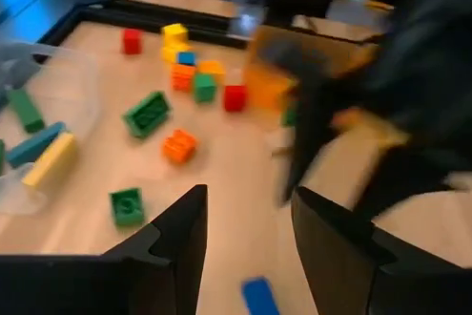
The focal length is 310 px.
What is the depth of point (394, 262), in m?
0.057
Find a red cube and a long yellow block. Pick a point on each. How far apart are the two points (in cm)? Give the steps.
Red cube: at (235, 92), depth ≈ 44.1 cm
Long yellow block: at (52, 166), depth ≈ 34.1 cm
Difference across the image ≈ 23.1 cm
Depth difference = 44.1 − 34.1 = 10.0 cm
Straight-line distance = √(difference across the image² + depth difference²) = √(23.1² + 10.0²) = 25.2 cm
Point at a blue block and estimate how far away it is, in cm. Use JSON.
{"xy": [25, 153], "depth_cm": 35.3}
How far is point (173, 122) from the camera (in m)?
0.435
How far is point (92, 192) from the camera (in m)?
0.352
